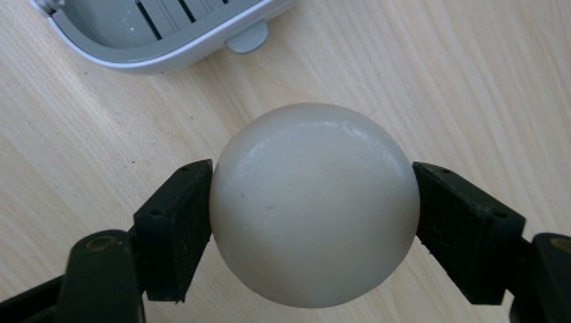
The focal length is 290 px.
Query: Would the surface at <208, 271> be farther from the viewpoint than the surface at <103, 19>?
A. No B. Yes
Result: B. Yes
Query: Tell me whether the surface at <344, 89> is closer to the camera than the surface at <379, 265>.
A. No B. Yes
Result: A. No
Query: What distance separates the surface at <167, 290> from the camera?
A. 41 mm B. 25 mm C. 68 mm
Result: C. 68 mm
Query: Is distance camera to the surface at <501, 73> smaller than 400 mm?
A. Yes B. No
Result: A. Yes
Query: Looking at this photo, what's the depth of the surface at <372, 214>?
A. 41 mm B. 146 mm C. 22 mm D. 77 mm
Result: D. 77 mm
